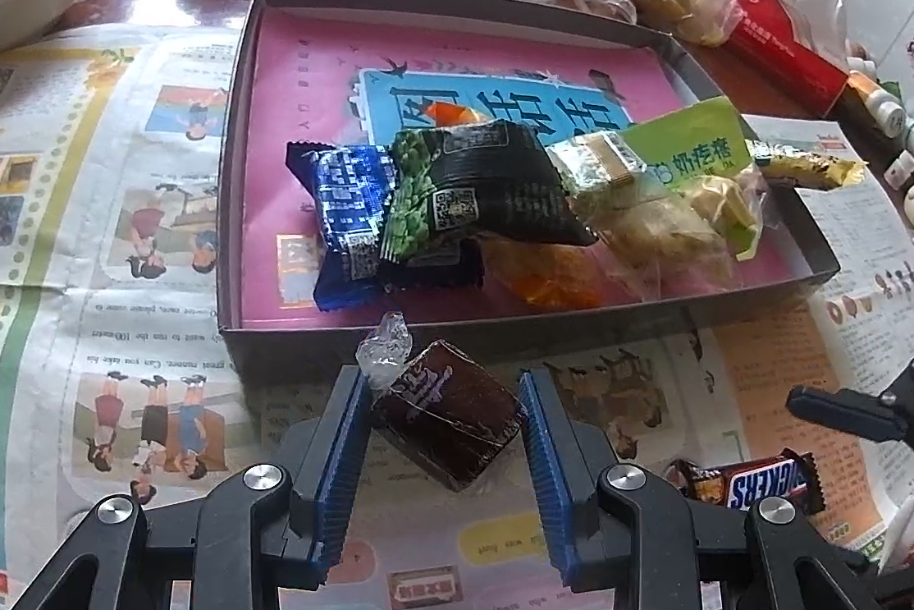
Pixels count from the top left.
Input: What would you say the width of the dark brown wrapped snack is?
Output: 2.8 cm.
Input: Please compute the straight-line distance between the dark brown wrapped snack located at x=449, y=414 and the red pack located at x=788, y=57.
Output: 57.9 cm.
Input: what is distance of the dark brown wrapped snack to the camera
Output: 10.8 cm.
